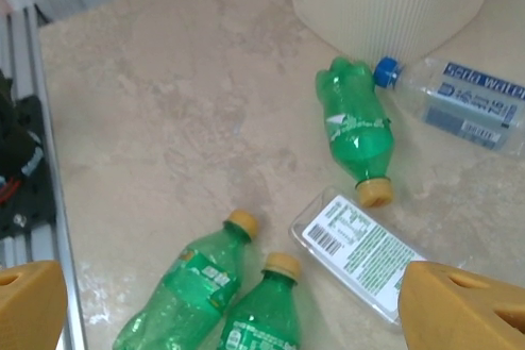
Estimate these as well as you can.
Counting items across the picture from one side, which side, left or right, should you count from for the white-labelled bottle near (490,111) to be counted before the blue cap near (386,72)? Answer: right
When shrinking the frame from the right edge only, which survives the crop longest, the blue cap near (386,72) or the green bottle near (157,344)? Answer: the green bottle
If a cloth were dragged sideways across the view toward the left, which would be the final one it met, the white-labelled bottle near (490,111) or the green bottle near (157,344)? Answer: the green bottle
